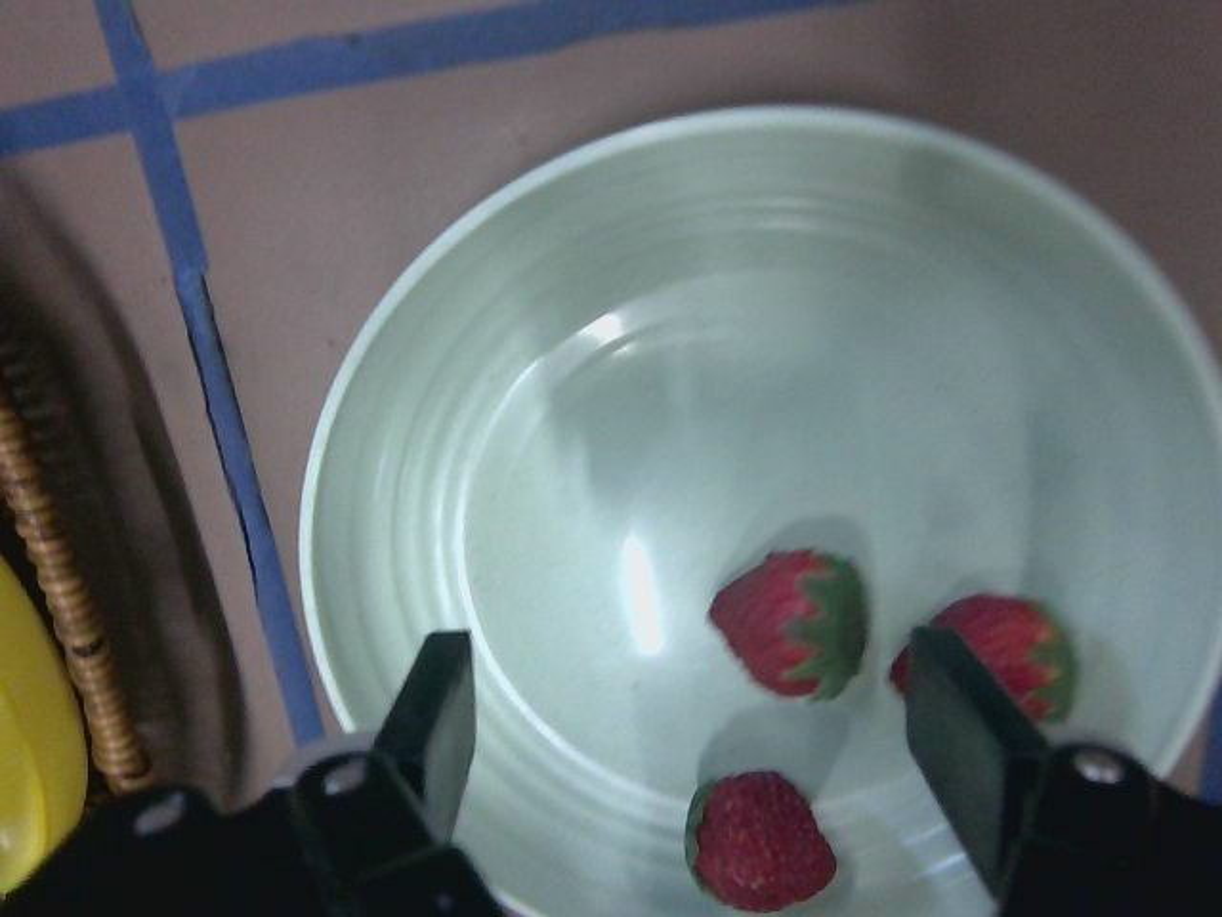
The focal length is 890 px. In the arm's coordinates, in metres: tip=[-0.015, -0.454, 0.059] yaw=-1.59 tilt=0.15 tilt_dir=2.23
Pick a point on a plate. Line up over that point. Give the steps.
Plate: pixel (736, 335)
Going straight down, the gripper lands at: (705, 554)
Gap right in the image: about 0.006 m
Gap up in the image: about 0.052 m
Image right, in the arm's axes = (cos(yaw), sin(yaw)) = (cos(-1.59), sin(-1.59)) = (-0.019, -1.000)
Image up, in the arm's axes = (-sin(yaw), cos(yaw)) = (1.000, -0.019)
Move = gap right * image right + gap up * image up = 0.006 * (-0.019, -1.000) + 0.052 * (1.000, -0.019) = (0.052, -0.007) m
New position = tip + move = (-0.015, -0.454) + (0.052, -0.007) = (0.037, -0.461) m
Length of the move = sqrt(0.052^2 + (-0.007)^2) = 0.052 m
Lined up to begin with (within 0.02 m)? 0.052 >= 0.02, so no
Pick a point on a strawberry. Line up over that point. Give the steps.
Strawberry: pixel (791, 616)
Going straight down, the gripper lands at: (705, 554)
Gap right in the image: about 0.019 m
Gap up in the image: about -0.003 m
Image right, in the arm's axes = (cos(yaw), sin(yaw)) = (cos(-1.59), sin(-1.59)) = (-0.019, -1.000)
Image up, in the arm's axes = (-sin(yaw), cos(yaw)) = (1.000, -0.019)
Move = gap right * image right + gap up * image up = 0.019 * (-0.019, -1.000) + (-0.003) * (1.000, -0.019) = (-0.003, -0.019) m
New position = tip + move = (-0.015, -0.454) + (-0.003, -0.019) = (-0.018, -0.473) m
Length of the move = sqrt((-0.003)^2 + (-0.019)^2) = 0.019 m
Lined up to begin with (within 0.02 m)? 0.019 < 0.02, so yes
